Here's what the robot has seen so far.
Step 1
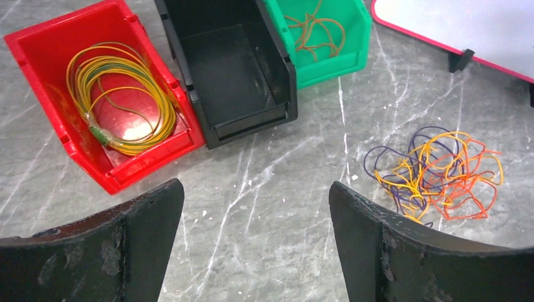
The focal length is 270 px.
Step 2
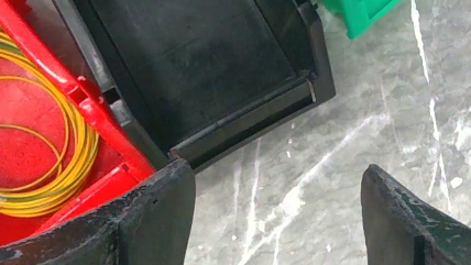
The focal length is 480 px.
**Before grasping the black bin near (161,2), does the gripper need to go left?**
Yes.

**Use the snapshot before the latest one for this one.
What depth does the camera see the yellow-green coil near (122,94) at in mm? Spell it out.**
Three hundred forty-four millimetres.

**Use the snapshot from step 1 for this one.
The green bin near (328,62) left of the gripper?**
No.

